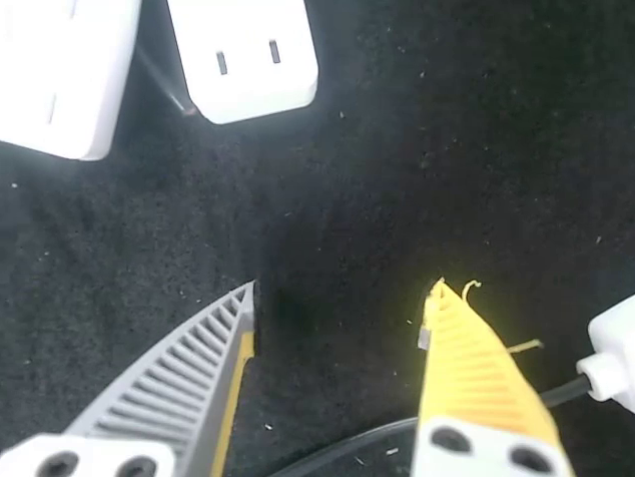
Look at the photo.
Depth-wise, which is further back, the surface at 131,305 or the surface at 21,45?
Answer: surface at 131,305
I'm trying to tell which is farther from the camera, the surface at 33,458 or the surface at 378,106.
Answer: surface at 378,106
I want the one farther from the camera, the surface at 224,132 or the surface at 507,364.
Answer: surface at 224,132
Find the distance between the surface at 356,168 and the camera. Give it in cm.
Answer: 13.0
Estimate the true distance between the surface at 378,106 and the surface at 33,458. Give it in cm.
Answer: 11.0
